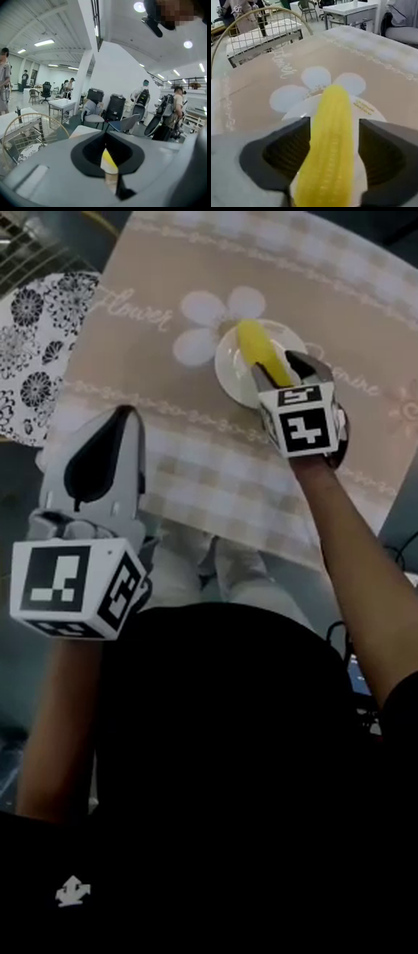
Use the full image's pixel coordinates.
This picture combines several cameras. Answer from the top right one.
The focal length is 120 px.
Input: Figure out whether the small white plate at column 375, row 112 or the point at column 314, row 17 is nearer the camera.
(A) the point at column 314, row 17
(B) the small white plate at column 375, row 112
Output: (B)
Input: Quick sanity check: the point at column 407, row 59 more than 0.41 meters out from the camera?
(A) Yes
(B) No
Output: (B)
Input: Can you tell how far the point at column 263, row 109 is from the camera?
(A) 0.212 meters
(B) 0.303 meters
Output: (A)
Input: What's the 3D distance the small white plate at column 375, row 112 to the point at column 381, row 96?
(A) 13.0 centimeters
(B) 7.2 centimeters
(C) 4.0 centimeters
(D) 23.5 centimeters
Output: (C)
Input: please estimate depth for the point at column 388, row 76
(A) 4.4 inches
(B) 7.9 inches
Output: (B)
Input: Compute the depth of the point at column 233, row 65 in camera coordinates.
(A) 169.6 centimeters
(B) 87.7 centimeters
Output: (B)
